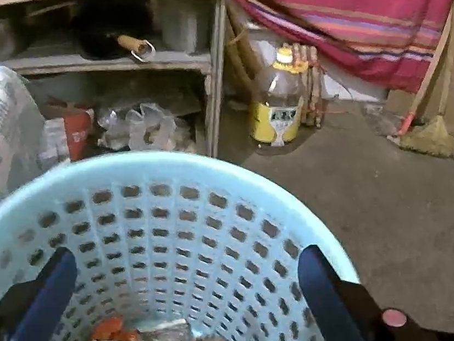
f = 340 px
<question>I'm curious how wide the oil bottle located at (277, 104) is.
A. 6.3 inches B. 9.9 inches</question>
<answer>A</answer>
